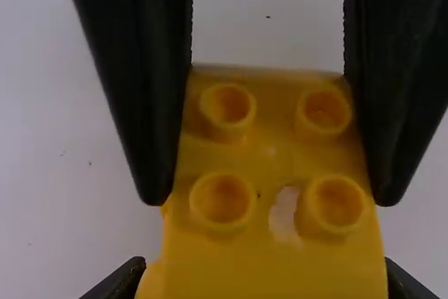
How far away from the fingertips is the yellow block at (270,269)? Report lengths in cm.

approx. 4.2 centimetres

